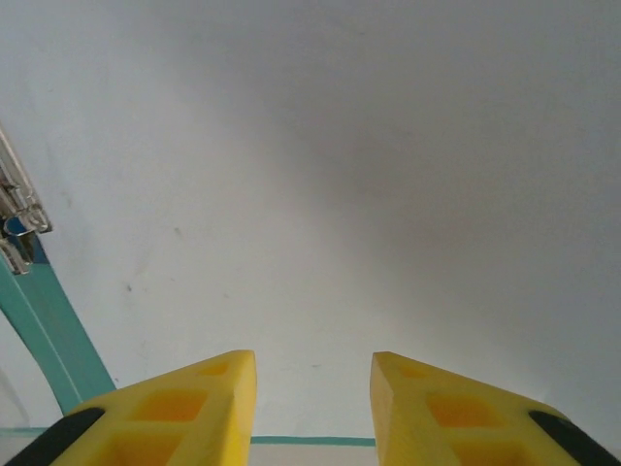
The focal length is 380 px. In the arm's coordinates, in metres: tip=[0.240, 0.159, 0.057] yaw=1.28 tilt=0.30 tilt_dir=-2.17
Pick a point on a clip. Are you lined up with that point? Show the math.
Clip: at (19, 218)
Spot straight below the gripper: (349, 283)
Gap right in the image ≈ -0.145 m
Gap up in the image ≈ 0.011 m
Image right, in the arm's axes = (cos(yaw), sin(yaw)) = (cos(1.28), sin(1.28)) = (0.287, 0.958)
Image up, in the arm's axes = (-sin(yaw), cos(yaw)) = (-0.958, 0.287)
Move = gap right * image right + gap up * image up = -0.145 * (0.287, 0.958) + 0.011 * (-0.958, 0.287) = (-0.052, -0.136) m
New position = tip + move = (0.240, 0.159) + (-0.052, -0.136) = (0.188, 0.023) m
Distance to move = sqrt((-0.052)^2 + (-0.136)^2) = 0.146 m
Lined up (within 0.02 m)? 0.146 >= 0.02, so no
